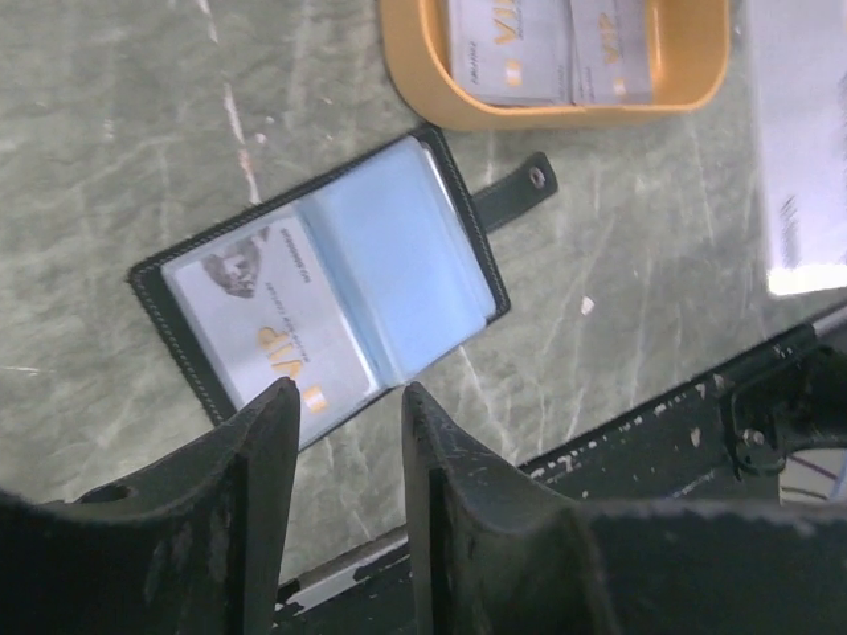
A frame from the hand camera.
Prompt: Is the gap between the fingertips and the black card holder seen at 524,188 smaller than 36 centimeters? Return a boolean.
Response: true

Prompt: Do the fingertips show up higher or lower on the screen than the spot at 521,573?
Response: higher

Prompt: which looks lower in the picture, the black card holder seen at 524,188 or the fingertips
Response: the fingertips

